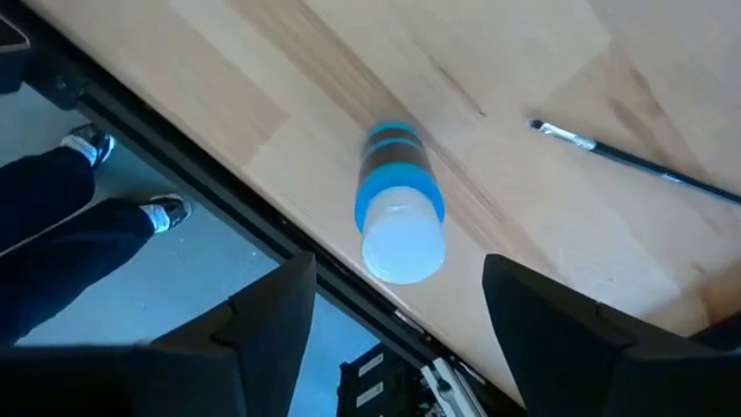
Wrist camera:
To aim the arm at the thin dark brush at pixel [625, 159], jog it 129 millimetres right and 8 millimetres up.
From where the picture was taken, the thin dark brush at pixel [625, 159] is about 203 millimetres away.
